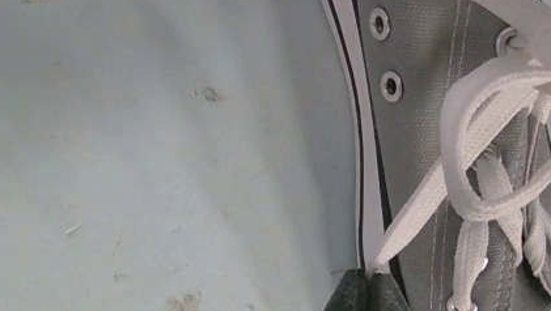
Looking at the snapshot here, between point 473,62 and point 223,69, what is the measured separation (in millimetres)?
80

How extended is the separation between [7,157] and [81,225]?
27mm

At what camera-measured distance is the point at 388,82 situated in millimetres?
159

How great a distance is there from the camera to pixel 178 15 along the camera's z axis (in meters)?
0.183

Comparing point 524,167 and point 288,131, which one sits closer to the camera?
point 524,167

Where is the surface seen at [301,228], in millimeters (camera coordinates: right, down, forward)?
(10, 26, 201)

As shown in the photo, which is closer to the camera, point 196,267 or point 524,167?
point 524,167

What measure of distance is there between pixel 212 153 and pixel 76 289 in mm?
58

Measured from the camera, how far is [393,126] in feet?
0.525

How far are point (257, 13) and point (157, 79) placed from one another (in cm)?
3.8

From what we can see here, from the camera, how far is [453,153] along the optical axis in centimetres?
14.2

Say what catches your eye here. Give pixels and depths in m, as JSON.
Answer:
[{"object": "shoe", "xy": [435, 33], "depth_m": 0.149}]

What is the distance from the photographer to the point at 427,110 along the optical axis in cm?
15.4

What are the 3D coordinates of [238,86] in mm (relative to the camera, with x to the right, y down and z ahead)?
(-11, -22, 190)

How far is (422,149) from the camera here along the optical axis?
156 millimetres

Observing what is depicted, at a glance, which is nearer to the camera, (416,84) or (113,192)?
(416,84)

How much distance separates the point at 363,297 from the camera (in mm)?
120

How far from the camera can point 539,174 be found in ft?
0.513
